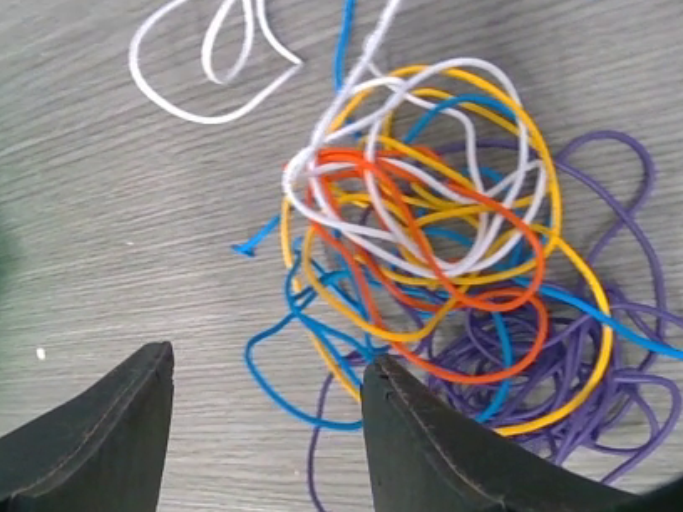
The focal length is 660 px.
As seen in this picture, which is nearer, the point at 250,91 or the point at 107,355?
the point at 250,91

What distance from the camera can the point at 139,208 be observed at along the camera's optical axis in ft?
0.817

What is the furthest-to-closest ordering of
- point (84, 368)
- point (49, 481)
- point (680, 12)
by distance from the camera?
point (84, 368) → point (680, 12) → point (49, 481)

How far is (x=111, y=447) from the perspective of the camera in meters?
0.092

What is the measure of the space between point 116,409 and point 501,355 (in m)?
0.125

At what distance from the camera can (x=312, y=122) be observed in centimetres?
21.5

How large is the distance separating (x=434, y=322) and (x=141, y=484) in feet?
0.307

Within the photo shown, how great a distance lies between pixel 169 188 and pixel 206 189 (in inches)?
0.64

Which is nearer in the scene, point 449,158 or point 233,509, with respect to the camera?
point 449,158

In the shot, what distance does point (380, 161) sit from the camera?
166 mm

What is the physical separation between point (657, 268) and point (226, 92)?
0.143 metres

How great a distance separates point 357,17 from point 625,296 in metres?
0.113

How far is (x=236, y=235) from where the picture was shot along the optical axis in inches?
9.26

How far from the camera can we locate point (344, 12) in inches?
8.00

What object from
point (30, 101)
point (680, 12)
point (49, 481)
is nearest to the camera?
point (49, 481)

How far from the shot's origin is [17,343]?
0.294 metres

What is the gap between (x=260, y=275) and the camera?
0.235 m

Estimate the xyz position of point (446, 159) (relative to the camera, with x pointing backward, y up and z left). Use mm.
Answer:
(-202, 29, -31)

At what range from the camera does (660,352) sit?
0.593 feet

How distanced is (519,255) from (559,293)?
0.068 ft

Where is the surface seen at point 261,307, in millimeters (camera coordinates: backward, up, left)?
(-238, -19, 29)

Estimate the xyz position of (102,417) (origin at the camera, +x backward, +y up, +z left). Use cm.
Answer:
(-9.6, -2.5, 3.6)

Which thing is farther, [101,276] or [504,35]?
[101,276]
